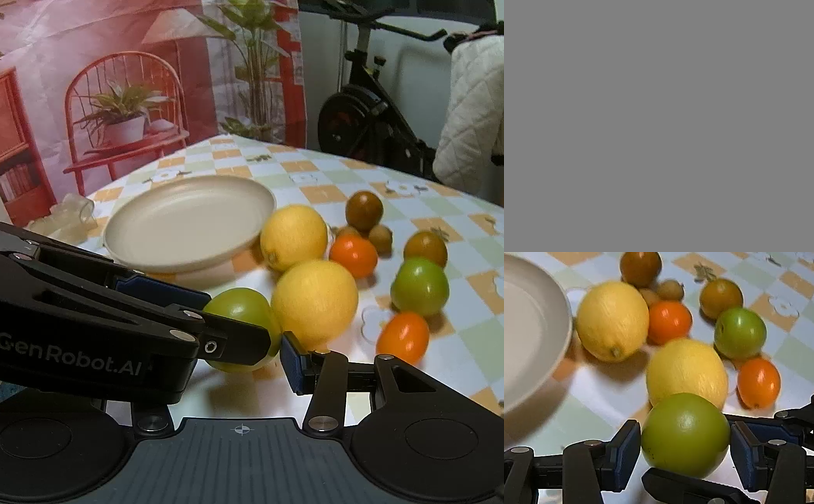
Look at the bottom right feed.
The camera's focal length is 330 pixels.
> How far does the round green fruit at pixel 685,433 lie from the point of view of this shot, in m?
~0.148 meters
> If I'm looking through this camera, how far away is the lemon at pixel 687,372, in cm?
~21.1 centimeters
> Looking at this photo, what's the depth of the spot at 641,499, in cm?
~19.5 centimeters
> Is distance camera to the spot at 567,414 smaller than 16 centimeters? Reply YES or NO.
NO
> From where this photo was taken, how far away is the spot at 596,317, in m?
~0.226 meters
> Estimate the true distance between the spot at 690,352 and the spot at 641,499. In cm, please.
~10.0 centimeters
